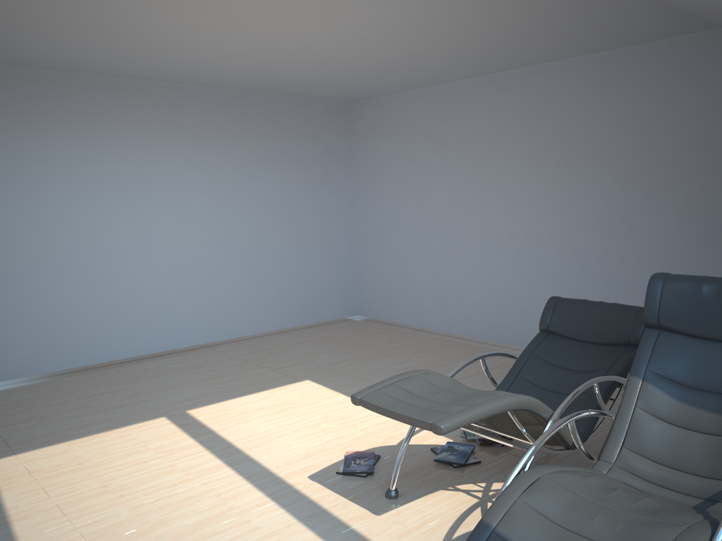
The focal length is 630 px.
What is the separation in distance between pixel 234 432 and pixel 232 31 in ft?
9.78

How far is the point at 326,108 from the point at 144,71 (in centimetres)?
260

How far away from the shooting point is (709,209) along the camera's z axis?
5143mm

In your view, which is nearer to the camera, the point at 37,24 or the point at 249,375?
the point at 37,24

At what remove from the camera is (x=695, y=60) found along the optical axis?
5.12m

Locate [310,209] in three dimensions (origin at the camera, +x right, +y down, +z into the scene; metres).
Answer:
(-0.65, -0.78, 8.03)

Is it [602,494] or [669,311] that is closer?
[602,494]

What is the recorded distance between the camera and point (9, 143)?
574cm

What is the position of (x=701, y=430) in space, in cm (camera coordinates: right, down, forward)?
(151, 71, 278)

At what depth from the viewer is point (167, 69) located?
19.7 ft

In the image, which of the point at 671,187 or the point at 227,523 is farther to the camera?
the point at 671,187

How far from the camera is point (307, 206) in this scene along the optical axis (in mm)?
8000

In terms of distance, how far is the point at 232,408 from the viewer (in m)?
5.06

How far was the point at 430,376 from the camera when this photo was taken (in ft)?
11.1

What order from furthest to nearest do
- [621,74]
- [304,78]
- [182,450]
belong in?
[304,78] > [621,74] > [182,450]

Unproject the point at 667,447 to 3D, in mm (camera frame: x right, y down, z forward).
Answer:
(1381, 799, 2818)

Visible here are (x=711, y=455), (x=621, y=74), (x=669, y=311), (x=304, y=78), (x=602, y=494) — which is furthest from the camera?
(x=304, y=78)

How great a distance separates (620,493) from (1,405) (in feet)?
16.2

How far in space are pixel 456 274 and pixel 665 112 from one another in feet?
9.21

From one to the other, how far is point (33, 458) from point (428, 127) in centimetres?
528

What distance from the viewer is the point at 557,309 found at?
4.26 metres

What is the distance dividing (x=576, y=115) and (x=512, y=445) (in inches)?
153

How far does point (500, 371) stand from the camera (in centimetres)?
592
